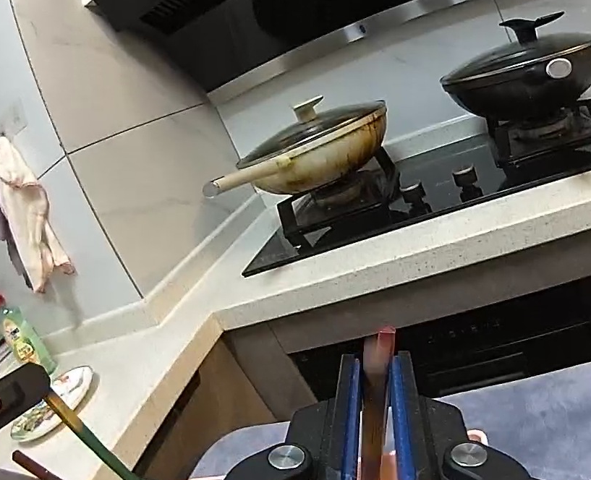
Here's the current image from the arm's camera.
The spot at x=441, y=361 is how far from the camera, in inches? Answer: 26.5
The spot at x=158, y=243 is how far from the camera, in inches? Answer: 35.1
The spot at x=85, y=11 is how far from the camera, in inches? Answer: 32.3
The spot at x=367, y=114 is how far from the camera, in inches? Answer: 30.9
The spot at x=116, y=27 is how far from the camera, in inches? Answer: 34.7
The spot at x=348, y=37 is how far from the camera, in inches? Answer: 39.3
